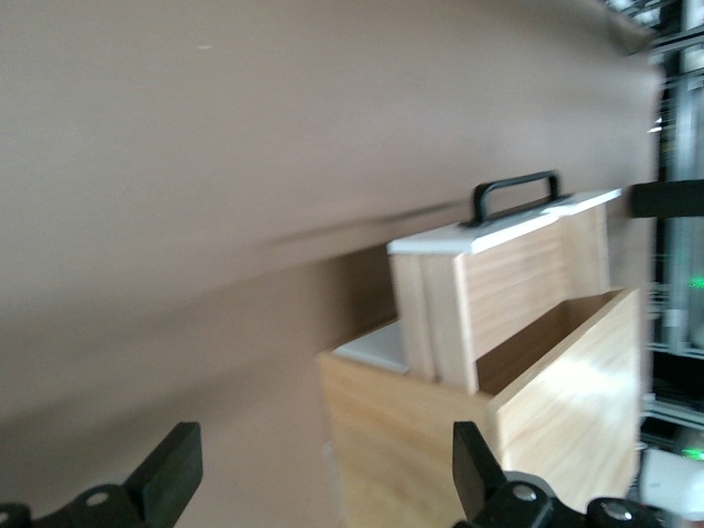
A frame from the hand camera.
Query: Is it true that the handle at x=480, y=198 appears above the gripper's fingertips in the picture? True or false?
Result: True.
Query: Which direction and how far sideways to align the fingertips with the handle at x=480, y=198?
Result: Something like 0.12 m right.
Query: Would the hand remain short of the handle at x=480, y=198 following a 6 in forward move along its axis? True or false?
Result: true
